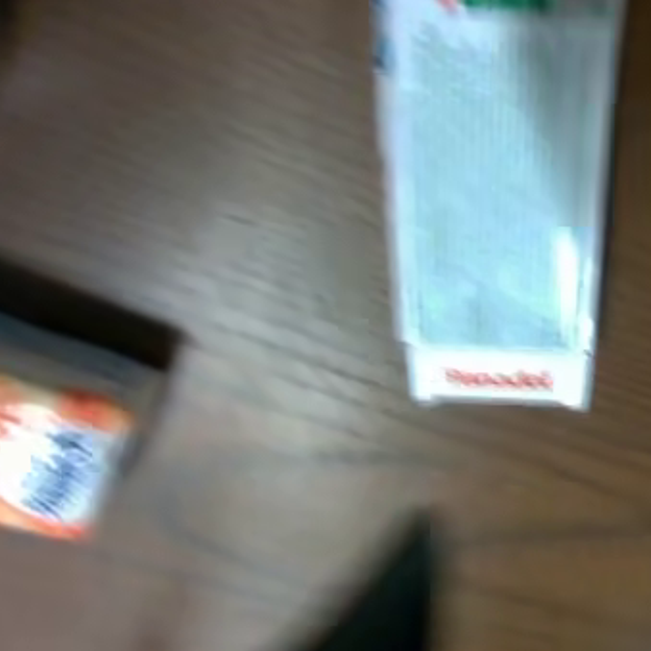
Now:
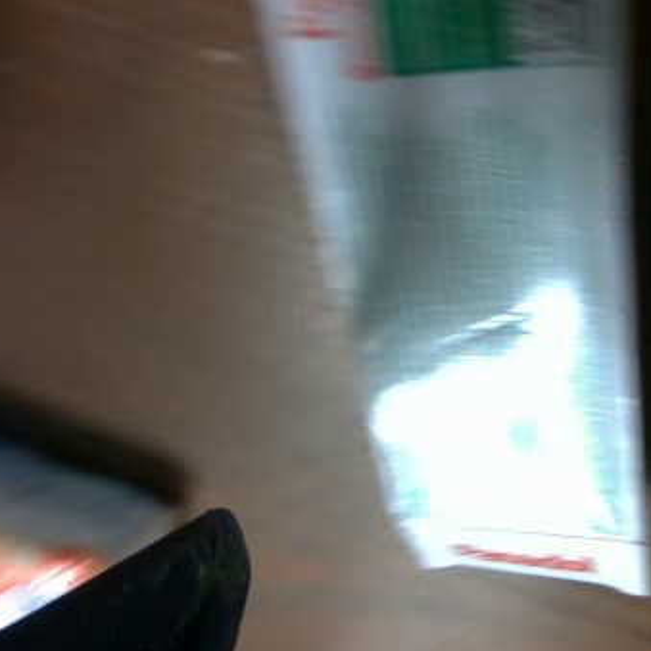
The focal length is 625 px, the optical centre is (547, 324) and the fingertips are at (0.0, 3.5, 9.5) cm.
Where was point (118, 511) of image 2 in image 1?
[112, 367]
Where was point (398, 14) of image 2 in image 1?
out of view
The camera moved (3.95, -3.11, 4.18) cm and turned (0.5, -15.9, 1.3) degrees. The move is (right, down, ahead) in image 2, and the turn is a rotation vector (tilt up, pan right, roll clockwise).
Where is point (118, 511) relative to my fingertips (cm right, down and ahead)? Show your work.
Same point in image 1: (112, 367)
Lens distortion: small
With the camera's turn undone = (112, 367) rotated by (-0.5, 15.9, -1.3) degrees = (333, 373)
Shift in x = 333 − 118 = 215 px
Pixels from centre = 333 − 547 = -214 px
Depth = (focal length × move right − pixels from centre × move ahead) / shift = (625 × 3.95 − (-214) × 4.18) / 215 = (2468.75 − (-894.52)) / 215 = 3363.27 / 215 = 15.6 cm
Right of the camera ≈ -10.9 cm
Down from the camera ≈ 4.7 cm
Offset = (right, down, depth) − fingertips = (-10.9, 4.7, 15.6) − (0.0, 3.5, 9.5) = (-10.9, 1.2, 6.1) cm
Would closing now pinch that exact spot? no
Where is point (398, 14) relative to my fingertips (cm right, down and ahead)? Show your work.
Same point in image 1: out of view, so can't triangulate
Depth ≈ 8.3 cm
Right of the camera = (x − centre x) × depth / focal length = (398 − 547) × 8.3 / 625 = -2.0 cm
Down from the camera = (y − centre y) × depth / focal length = (14 − 324) × 8.3 / 625 = -4.1 cm
Offset = (right, down, depth) − fingertips = (-2.0, -4.1, 8.3) − (0.0, 3.5, 9.5) = (-2.0, -7.6, -1.2) cm
Would closing now pinch that exact spot? no
